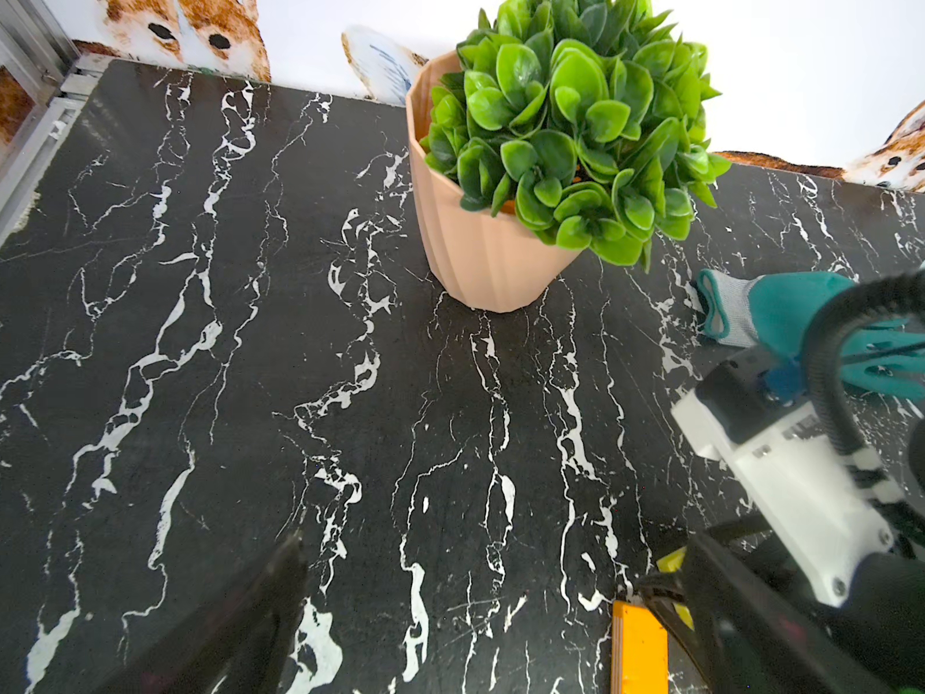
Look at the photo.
Closer to the jaws, the orange block at pixel (x=639, y=637) or is it the potted plant at pixel (x=558, y=119)? Format: JSON
Answer:
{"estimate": "potted plant"}
distance from fingertips to the teal glove at pixel (x=762, y=309) in inches? Format: JSON
Answer:
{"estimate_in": 13.8}
